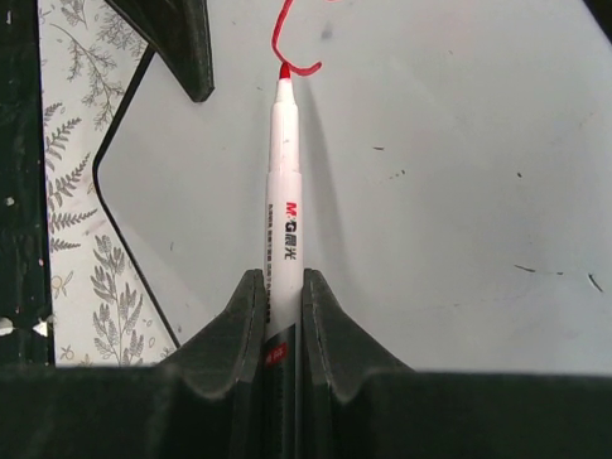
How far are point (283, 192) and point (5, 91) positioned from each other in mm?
343

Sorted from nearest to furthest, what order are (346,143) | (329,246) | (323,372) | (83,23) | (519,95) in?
(323,372), (519,95), (346,143), (329,246), (83,23)

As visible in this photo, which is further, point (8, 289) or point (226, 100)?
point (8, 289)

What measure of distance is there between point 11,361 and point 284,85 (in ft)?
1.03

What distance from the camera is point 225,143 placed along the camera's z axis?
0.718 feet

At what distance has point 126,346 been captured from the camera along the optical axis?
344 millimetres

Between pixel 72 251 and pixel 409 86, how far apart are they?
290 mm

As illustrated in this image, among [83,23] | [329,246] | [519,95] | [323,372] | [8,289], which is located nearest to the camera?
[323,372]

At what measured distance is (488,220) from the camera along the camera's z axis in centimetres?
14.7

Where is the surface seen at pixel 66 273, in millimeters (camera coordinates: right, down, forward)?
(-172, 31, 349)

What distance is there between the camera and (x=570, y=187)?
0.422ft

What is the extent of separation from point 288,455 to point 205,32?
0.531 ft

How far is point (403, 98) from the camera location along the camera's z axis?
6.00 inches

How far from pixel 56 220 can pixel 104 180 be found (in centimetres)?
6.2

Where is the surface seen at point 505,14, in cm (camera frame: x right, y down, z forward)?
(5.0, -5.5, 12.5)

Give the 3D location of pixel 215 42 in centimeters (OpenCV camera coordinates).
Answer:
(-3.7, -7.7, 19.9)

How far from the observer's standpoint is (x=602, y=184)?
123 millimetres

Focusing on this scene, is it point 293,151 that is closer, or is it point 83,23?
point 293,151

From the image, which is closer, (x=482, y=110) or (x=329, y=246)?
(x=482, y=110)

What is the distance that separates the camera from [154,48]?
210 millimetres

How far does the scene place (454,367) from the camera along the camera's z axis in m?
0.17

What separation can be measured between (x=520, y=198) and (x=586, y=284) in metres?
0.03

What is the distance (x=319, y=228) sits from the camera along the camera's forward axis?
197mm
